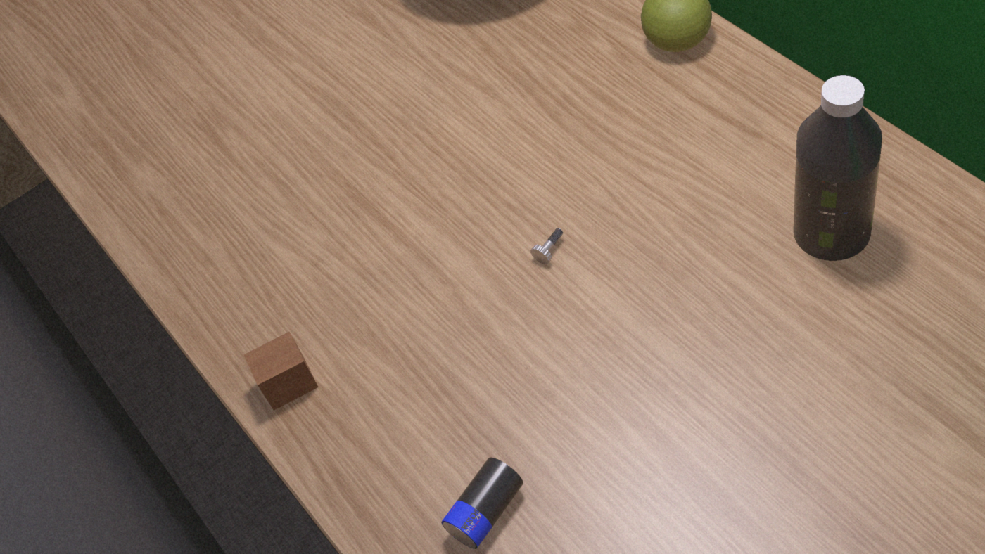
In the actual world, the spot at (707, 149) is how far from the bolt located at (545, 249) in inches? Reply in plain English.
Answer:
Straight line: 7.2 inches.
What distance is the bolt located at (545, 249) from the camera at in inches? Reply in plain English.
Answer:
I'd say 40.9 inches.
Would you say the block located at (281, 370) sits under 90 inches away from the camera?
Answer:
yep
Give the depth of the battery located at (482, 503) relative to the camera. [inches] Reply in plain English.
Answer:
Roughly 35.1 inches.
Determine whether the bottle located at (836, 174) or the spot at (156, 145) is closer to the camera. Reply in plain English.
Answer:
Looks like the bottle located at (836, 174).
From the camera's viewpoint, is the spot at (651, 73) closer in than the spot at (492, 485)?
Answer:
nope
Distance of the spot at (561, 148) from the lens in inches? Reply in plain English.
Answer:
About 44.4 inches from the camera.
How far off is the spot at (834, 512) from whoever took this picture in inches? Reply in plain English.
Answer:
34.4 inches, roughly.
